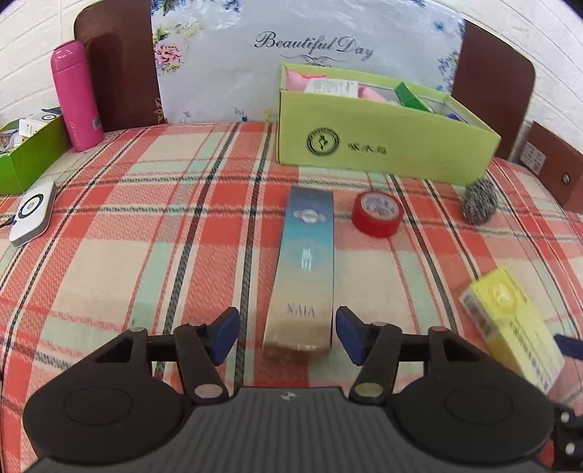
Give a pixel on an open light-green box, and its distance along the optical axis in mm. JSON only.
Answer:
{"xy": [379, 146], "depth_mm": 273}

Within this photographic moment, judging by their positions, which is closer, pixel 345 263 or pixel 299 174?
pixel 345 263

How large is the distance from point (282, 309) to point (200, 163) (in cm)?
21.4

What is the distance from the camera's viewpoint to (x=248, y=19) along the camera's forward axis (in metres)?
0.28

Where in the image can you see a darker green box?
(27,156)

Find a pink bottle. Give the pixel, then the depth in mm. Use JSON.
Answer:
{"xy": [77, 96], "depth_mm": 280}

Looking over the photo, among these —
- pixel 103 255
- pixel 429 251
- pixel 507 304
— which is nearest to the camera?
pixel 507 304

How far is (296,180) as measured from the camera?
0.912 feet

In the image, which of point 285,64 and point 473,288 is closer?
point 473,288

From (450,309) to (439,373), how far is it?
15.1 centimetres

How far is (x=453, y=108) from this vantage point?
334mm

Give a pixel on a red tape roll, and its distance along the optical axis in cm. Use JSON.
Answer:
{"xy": [377, 214], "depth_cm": 22.6}

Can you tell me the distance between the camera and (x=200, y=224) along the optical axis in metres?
0.23

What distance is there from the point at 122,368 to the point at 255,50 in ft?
1.34

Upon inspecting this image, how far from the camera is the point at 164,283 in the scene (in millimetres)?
187

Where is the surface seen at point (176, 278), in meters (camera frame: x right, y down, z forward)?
(-0.083, 0.024, 0.191)

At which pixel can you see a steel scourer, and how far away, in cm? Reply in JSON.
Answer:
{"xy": [479, 202], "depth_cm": 24.6}

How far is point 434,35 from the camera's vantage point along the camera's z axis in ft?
0.92

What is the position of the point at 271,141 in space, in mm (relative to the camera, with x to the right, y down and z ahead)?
(-21, -138, 336)

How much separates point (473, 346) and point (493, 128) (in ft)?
1.76

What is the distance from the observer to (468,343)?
0.08m

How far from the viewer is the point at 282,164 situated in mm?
297
